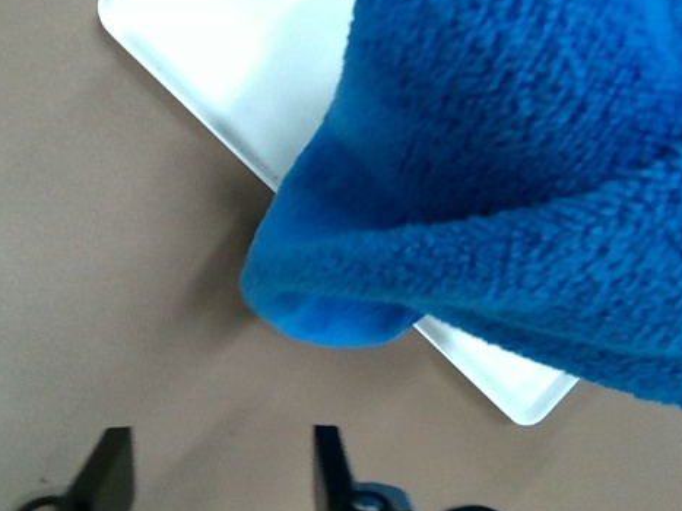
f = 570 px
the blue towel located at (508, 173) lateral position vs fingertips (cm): right 5.0
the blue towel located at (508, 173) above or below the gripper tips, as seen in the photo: above
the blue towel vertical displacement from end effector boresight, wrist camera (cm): up 7.9
